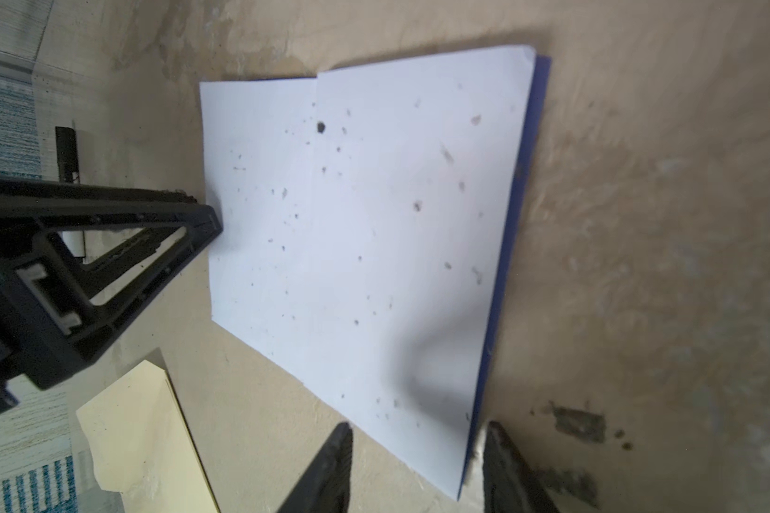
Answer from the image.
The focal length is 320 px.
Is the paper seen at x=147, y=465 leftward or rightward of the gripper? Left, no doubt.
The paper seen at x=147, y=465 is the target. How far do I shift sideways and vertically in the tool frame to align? Shift 0.249 m to the left and 0.194 m down.
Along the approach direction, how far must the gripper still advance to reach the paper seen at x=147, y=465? Estimated 0.117 m.
